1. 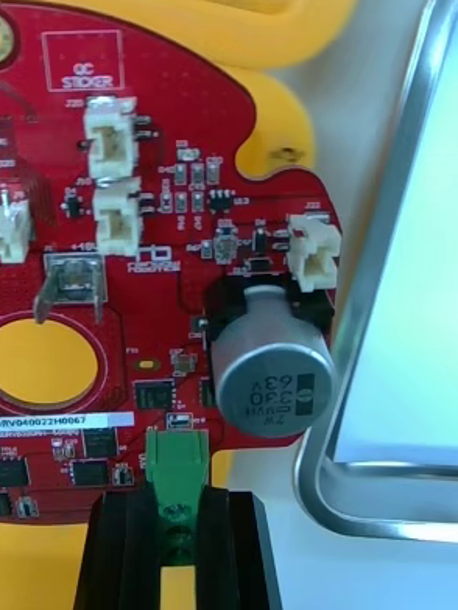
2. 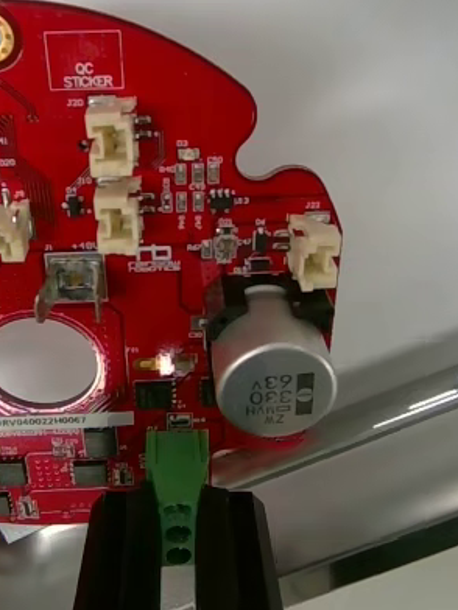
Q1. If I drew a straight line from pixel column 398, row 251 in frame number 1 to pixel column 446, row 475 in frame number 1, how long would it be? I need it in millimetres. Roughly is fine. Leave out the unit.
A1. 128

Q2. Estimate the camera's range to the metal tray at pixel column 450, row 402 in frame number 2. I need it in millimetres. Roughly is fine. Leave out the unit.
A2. 157

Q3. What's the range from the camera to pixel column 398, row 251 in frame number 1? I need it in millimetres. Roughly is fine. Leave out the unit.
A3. 271

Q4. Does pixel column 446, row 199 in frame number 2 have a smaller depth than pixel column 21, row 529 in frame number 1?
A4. yes

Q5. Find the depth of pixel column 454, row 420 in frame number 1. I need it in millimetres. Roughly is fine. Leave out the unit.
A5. 318

